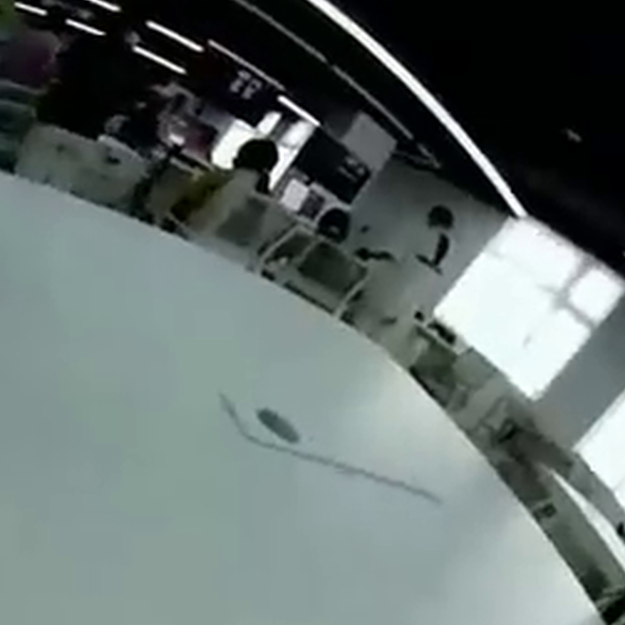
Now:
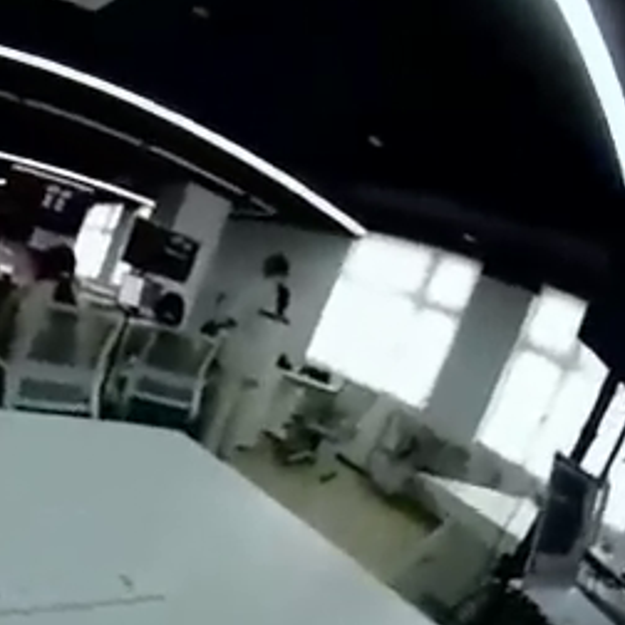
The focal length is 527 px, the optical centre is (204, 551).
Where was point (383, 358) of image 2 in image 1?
[509, 340]
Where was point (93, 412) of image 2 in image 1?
hidden
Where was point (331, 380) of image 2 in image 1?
[455, 343]
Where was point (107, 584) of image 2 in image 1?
[398, 471]
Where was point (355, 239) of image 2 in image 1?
[512, 218]
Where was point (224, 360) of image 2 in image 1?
[368, 290]
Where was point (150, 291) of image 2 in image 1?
[312, 202]
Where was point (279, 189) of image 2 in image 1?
[453, 146]
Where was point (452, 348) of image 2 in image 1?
[577, 355]
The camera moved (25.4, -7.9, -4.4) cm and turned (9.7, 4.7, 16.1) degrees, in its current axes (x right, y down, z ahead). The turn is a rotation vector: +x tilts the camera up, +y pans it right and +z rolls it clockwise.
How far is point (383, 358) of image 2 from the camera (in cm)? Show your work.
In image 1: (509, 340)
Lens distortion: too large to triangulate
Depth by eye: about 498.6 cm
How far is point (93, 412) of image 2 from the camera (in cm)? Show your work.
In image 1: hidden, so can't triangulate
Depth by eye: about 265.0 cm
